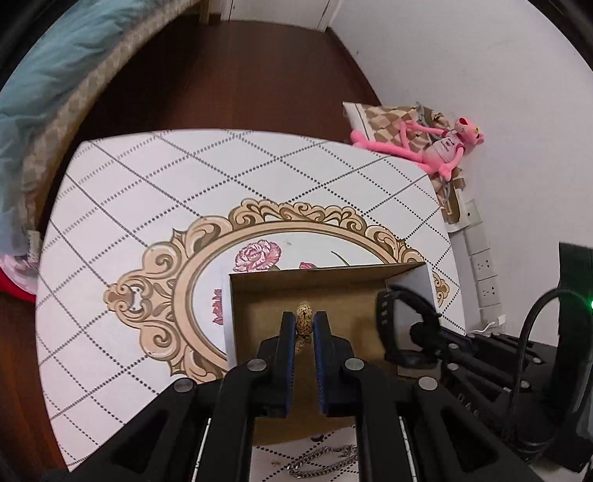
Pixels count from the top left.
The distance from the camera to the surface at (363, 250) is 26.4 cm.
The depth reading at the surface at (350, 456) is 17.2 cm.
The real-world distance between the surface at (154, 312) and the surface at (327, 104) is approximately 117.9 cm.
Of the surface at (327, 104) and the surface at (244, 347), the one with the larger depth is the surface at (327, 104).
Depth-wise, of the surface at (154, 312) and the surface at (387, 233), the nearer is the surface at (154, 312).
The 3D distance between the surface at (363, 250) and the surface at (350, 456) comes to 24.0 cm.
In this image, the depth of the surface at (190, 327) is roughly 18.9 cm.
